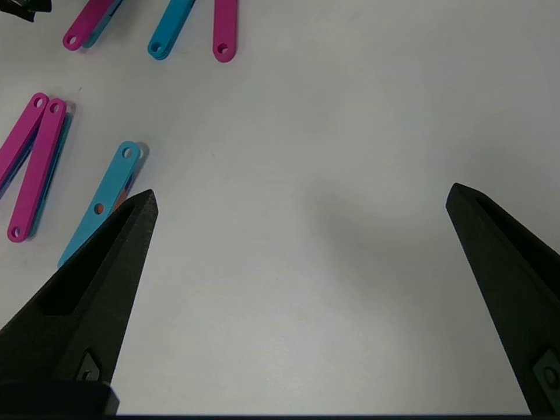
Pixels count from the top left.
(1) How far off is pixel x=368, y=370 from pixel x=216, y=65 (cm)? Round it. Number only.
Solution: 26
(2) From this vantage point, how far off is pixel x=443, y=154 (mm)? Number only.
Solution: 256
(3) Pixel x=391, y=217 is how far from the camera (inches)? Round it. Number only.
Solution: 10
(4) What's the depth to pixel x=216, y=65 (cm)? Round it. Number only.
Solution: 31
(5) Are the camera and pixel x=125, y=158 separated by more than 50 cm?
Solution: Nope
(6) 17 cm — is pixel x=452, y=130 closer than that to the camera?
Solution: Nope
